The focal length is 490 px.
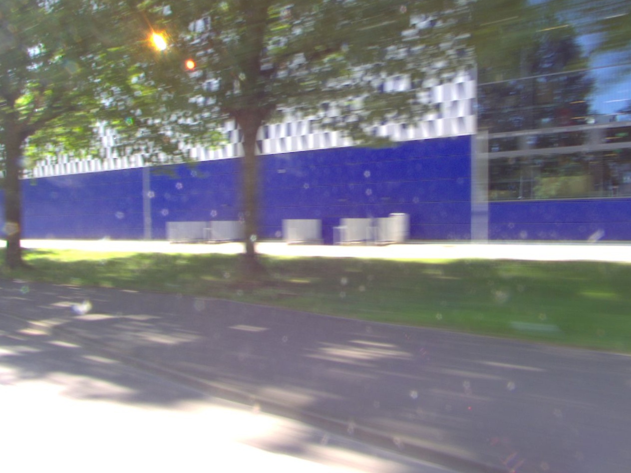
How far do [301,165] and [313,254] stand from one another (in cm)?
978

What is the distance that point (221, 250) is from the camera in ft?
73.3

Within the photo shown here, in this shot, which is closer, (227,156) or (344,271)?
(344,271)

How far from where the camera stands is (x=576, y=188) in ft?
66.6

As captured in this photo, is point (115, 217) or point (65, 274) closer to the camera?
point (65, 274)

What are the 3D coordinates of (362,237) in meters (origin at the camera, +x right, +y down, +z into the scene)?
(2.30, 0.05, 23.87)

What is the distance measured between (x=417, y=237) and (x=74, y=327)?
18.3 metres

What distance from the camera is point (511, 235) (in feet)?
70.8

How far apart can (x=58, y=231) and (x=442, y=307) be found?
38.1m

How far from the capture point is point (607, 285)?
9649 mm

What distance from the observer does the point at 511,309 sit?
23.8 feet

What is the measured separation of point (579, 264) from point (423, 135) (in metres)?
12.0

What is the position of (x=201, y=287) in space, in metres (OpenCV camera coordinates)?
(-2.57, 1.11, 11.19)

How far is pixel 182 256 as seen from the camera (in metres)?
19.6

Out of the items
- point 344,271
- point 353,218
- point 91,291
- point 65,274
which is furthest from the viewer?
point 353,218

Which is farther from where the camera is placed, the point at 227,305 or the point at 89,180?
the point at 89,180

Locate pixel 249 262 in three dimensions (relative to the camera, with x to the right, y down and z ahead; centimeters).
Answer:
(-152, 57, 1136)

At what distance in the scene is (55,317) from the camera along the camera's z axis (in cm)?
863

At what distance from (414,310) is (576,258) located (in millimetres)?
9703

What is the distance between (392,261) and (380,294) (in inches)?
236

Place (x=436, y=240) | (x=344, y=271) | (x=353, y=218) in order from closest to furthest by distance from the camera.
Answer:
(x=344, y=271)
(x=436, y=240)
(x=353, y=218)

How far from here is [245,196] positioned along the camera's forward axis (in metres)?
11.4

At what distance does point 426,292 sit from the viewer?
33.7 ft
